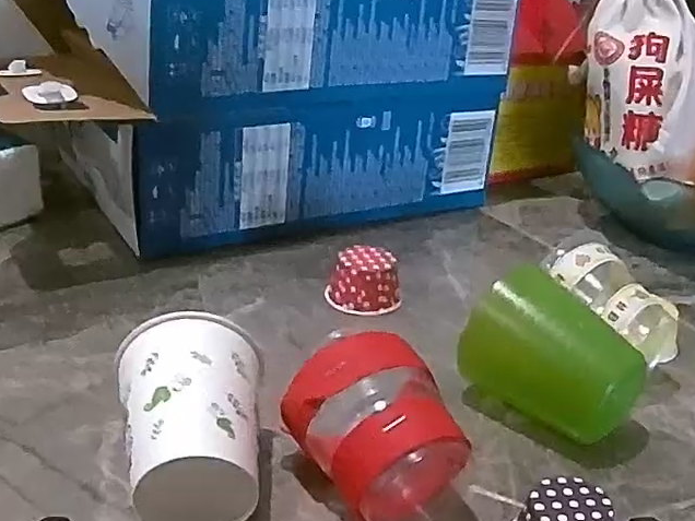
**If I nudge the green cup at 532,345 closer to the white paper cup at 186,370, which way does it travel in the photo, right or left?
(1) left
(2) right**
(1) left

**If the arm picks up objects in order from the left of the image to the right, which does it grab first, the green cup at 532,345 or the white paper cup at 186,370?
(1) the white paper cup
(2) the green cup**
(1) the white paper cup

